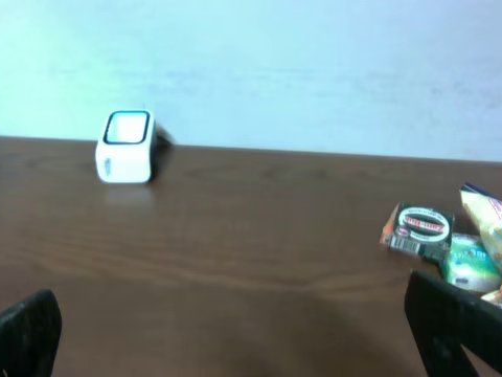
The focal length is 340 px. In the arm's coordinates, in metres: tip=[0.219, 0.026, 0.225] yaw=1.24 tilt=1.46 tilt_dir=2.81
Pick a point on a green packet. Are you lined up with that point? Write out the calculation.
Green packet: at (471, 272)
Spot straight below the gripper: below the image
Gap right in the image ≈ 0.283 m
Gap up in the image ≈ 0.217 m
Image right, in the arm's axes = (cos(yaw), sin(yaw)) = (cos(1.24), sin(1.24)) = (0.325, 0.946)
Image up, in the arm's axes = (-sin(yaw), cos(yaw)) = (-0.946, 0.325)
Move = gap right · image right + gap up · image up = 0.283 · (0.325, 0.946) + 0.217 · (-0.946, 0.325) = (-0.113, 0.338) m
Target = tip + move = (0.219, 0.026) + (-0.113, 0.338) = (0.106, 0.364) m
Length of the move = √((-0.113)² + 0.338²) = 0.356 m
Lined up (within 0.02 m)? 0.356 ≥ 0.02, so no
